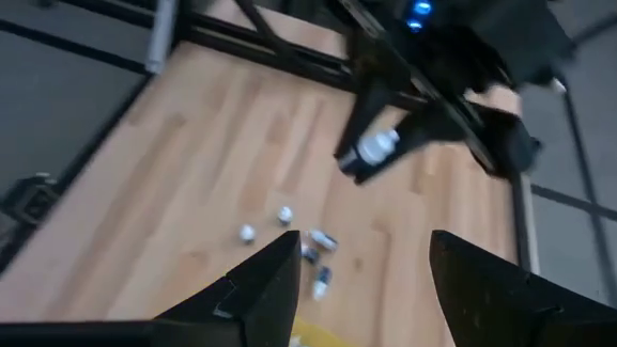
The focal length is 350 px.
Based on the wrist camera, what up or down move of the end effector aligns it with the small vial at pixel (319, 289)? Give it in mm. Roughly is fine. Don't use digits. Two hundred fifty-four millimetres down
my fingertips and the white-capped vial at pixel (286, 213), less than 900 millimetres apart? Return a boolean. True
What is the forward (approach-axis) distance from the jaw tips to the small vial at pixel (319, 289)? Give it in mm. Roughly is fine. Don't use digits. Three hundred twenty-one millimetres
What's the lateral misalignment of the small vial at pixel (319, 289) relative to the jaws? Give it in mm. Roughly is fine. Don't use digits. Forty-one millimetres to the left
